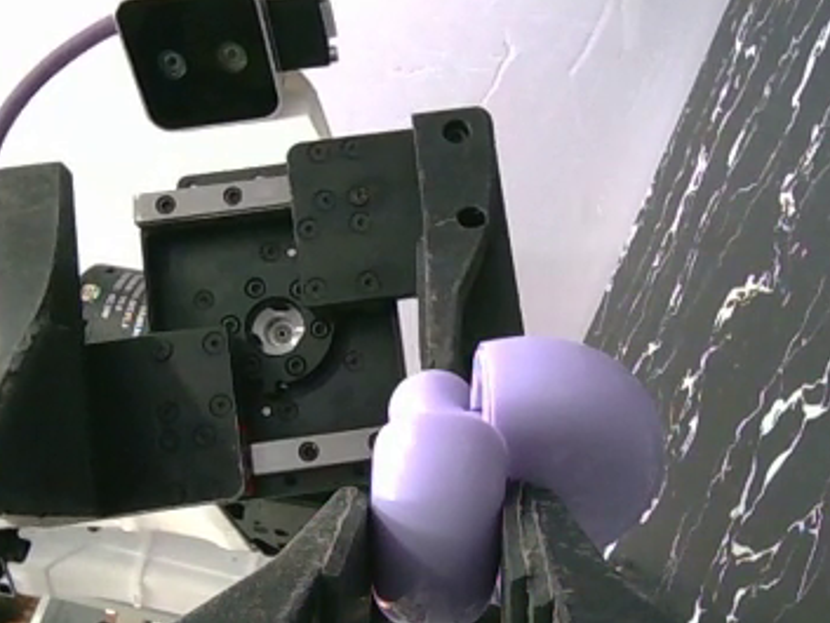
Quick one: is the purple pod seen at (577, 421) under 2 inches wide? Return a boolean.
Answer: True
The purple pod seen at (577, 421) — how long is it?
Answer: 1.4 inches.
